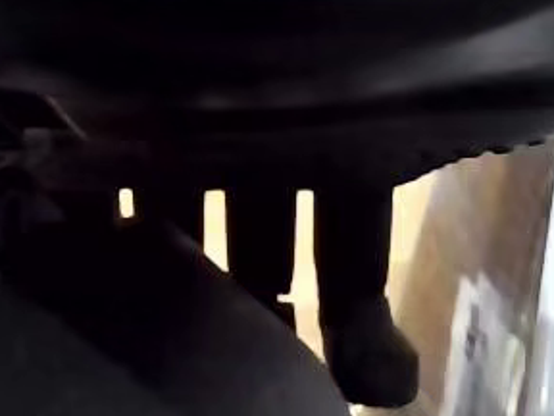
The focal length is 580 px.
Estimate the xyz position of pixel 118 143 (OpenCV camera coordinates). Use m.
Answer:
(-0.018, -0.007, 0.066)

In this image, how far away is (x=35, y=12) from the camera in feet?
0.164

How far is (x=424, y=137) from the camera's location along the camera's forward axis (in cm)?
7.3

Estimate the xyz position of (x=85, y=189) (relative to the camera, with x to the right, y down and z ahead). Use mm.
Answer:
(-25, -3, 74)

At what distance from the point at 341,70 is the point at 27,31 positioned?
0.096ft

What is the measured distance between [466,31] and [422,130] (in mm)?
14

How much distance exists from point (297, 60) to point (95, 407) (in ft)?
0.125

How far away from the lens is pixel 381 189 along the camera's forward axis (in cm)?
9.0

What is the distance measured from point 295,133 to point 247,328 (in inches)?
0.95

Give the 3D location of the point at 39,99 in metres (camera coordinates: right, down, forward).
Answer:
(-0.025, -0.011, 0.059)

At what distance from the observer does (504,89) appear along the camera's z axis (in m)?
0.068

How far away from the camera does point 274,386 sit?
67 millimetres

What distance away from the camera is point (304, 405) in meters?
0.069

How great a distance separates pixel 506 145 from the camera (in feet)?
0.255

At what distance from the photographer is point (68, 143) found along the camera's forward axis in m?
0.070

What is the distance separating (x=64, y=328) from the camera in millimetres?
56
